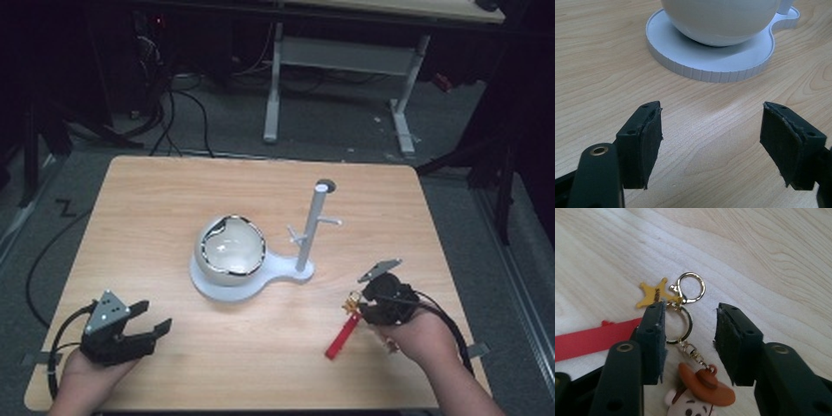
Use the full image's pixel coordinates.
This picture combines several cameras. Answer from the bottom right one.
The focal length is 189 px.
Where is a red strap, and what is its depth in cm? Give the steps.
Location: (558, 347)
Endpoints: (564, 334), (569, 358)
Size in the image = √((569 - 564)² + (358 - 334)²) = 25 px
Actual size ≈ 1.5 cm
Depth = focal length × actual size / size in the image = 189 × 1.5 / 25 = 11.3 cm
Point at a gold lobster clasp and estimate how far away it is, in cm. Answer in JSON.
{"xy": [689, 288], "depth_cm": 14.7}
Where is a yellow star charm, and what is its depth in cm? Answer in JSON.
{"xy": [652, 293], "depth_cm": 13.5}
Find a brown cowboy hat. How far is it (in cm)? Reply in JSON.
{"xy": [706, 381], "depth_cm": 11.6}
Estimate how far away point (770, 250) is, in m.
0.165
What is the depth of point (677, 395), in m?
0.120
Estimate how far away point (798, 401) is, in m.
0.047
